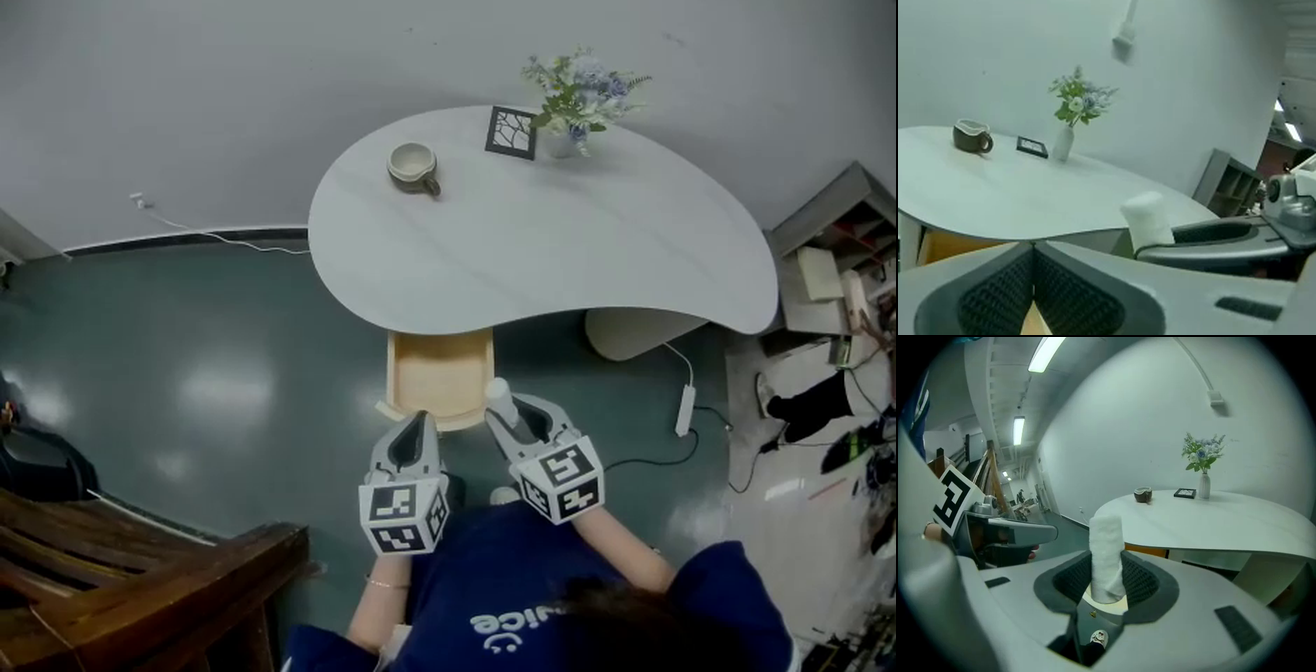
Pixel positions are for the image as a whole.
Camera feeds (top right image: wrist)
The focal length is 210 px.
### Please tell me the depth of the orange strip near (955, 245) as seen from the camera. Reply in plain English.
In camera coordinates, the orange strip near (955, 245) has a depth of 14.2 in.

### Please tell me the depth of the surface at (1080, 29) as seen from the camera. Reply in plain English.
In camera coordinates, the surface at (1080, 29) has a depth of 29.6 in.

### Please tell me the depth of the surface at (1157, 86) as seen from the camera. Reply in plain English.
In camera coordinates, the surface at (1157, 86) has a depth of 41.6 in.

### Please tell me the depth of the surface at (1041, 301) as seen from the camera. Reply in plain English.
In camera coordinates, the surface at (1041, 301) has a depth of 3.9 in.

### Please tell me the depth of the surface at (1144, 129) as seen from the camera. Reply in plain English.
In camera coordinates, the surface at (1144, 129) has a depth of 43.7 in.

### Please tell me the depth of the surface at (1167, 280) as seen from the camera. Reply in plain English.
In camera coordinates, the surface at (1167, 280) has a depth of 3.0 in.

